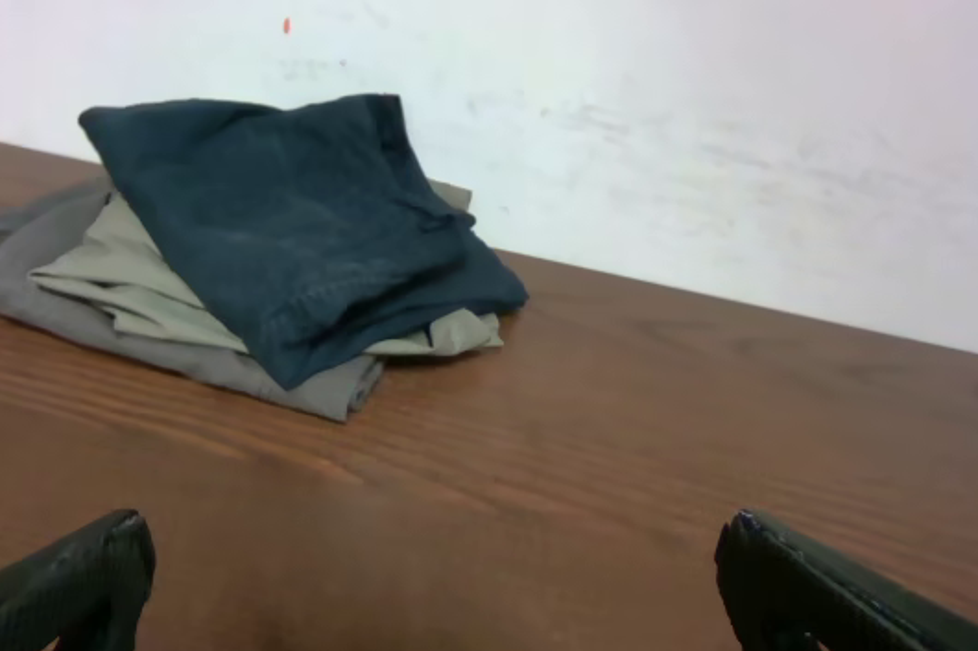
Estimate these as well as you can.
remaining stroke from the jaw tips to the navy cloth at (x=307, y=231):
32.7 centimeters
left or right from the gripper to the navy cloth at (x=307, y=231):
Left
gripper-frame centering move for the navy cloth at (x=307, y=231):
Left: 9.1 centimeters / down: 4.5 centimeters
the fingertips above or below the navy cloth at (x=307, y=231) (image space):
Below
